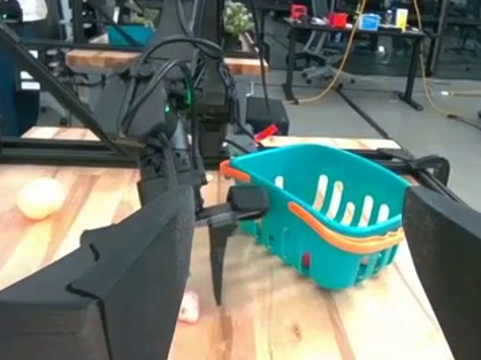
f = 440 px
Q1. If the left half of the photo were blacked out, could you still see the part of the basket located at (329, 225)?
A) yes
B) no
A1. A

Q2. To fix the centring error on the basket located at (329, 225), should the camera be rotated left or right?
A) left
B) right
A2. B

